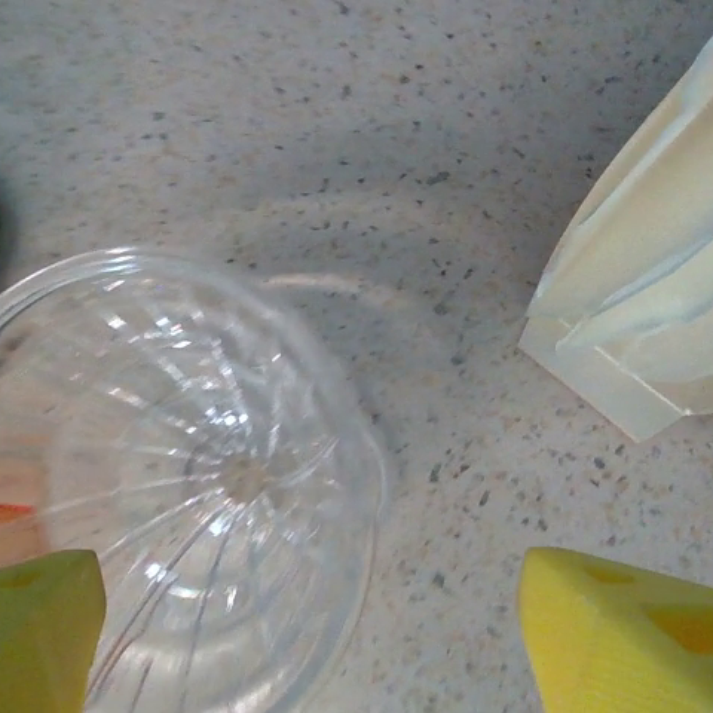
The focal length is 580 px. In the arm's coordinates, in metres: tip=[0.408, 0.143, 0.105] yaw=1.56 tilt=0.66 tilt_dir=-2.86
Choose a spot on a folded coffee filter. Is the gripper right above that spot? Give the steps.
Folded coffee filter: pixel (670, 282)
Where the gripper would land: (373, 519)
Offset right in the picture ≈ 0.071 m
Offset up in the picture ≈ 0.055 m
Picture right, in the arm's axes = (cos(yaw), sin(yaw)) = (cos(1.56), sin(1.56)) = (0.011, 1.000)
Picture up, in the arm's axes = (-sin(yaw), cos(yaw)) = (-1.000, 0.011)
Move = offset right * picture right + offset up * picture up = 0.071 * (0.011, 1.000) + 0.055 * (-1.000, 0.011) = (-0.054, 0.072) m
Target = tip + move = (0.408, 0.143) + (-0.054, 0.072) = (0.354, 0.215) m
Length of the move = sqrt((-0.054)^2 + 0.072^2) = 0.090 m
Lined up (within 0.02 m)? 0.090 >= 0.02, so no
